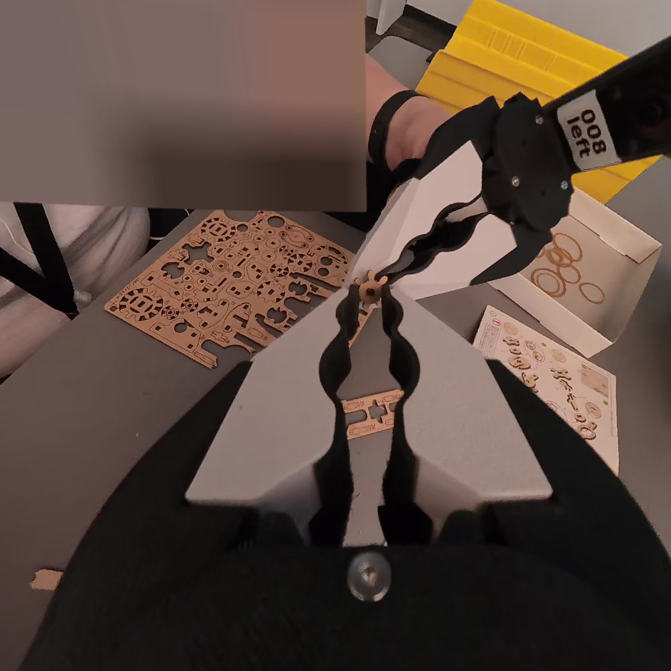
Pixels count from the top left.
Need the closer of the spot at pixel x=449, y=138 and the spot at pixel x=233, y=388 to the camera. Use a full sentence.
Of the spot at pixel x=449, y=138 and the spot at pixel x=233, y=388, nearest the camera position is the spot at pixel x=233, y=388.
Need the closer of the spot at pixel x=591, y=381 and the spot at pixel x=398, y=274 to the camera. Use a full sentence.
Of the spot at pixel x=591, y=381 and the spot at pixel x=398, y=274, nearest the camera position is the spot at pixel x=398, y=274.
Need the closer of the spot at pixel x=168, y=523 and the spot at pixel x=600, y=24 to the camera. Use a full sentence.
Of the spot at pixel x=168, y=523 and the spot at pixel x=600, y=24, nearest the camera position is the spot at pixel x=168, y=523.
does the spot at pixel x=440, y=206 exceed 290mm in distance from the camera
No.
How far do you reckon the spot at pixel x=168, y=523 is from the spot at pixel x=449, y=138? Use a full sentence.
The 3D distance between the spot at pixel x=168, y=523 and the spot at pixel x=449, y=138 comes to 187mm.
